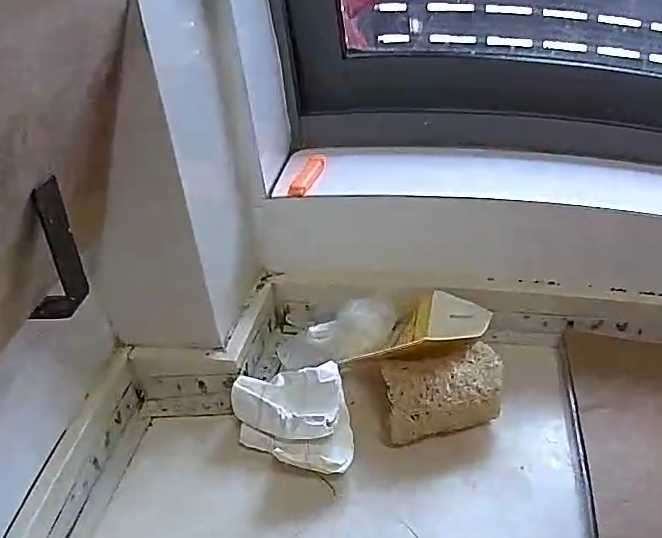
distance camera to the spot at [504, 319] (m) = 0.50
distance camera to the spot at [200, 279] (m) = 0.41
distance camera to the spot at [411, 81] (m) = 0.57
